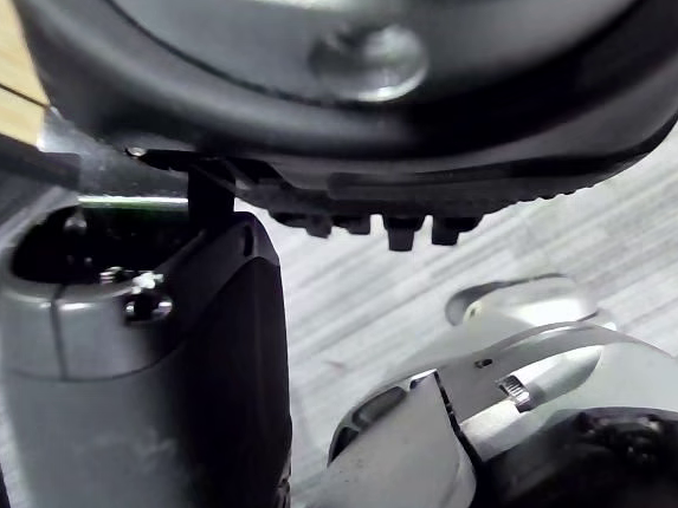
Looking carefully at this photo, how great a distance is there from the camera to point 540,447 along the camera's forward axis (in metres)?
0.07

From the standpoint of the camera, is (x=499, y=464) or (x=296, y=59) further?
(x=499, y=464)

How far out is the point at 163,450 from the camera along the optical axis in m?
0.05

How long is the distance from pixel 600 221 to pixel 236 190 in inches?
24.36

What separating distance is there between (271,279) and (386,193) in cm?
2.9

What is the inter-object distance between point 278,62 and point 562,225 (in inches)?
24.05

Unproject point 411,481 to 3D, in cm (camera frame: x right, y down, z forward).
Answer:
(1.5, 4.9, 7.5)

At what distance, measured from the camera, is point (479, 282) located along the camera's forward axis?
0.58 meters

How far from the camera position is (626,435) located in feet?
0.22

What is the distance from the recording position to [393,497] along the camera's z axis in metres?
0.07

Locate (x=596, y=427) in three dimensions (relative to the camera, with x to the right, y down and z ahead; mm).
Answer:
(53, 36, 71)

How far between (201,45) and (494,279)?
0.60 meters

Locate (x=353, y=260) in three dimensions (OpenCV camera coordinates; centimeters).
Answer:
(2.6, 1.2, 64.4)

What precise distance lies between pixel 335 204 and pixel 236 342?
33mm

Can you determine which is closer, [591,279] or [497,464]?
[497,464]

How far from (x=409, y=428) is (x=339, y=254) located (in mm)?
560

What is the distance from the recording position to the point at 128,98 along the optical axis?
0.05 m

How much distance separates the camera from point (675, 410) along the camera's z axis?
79 millimetres

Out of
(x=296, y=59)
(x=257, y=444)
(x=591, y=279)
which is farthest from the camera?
(x=591, y=279)

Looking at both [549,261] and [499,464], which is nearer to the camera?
[499,464]

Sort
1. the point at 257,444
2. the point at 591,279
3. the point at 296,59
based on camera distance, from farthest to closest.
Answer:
1. the point at 591,279
2. the point at 257,444
3. the point at 296,59

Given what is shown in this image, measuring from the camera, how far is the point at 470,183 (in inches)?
2.59

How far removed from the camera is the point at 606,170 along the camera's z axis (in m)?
0.07
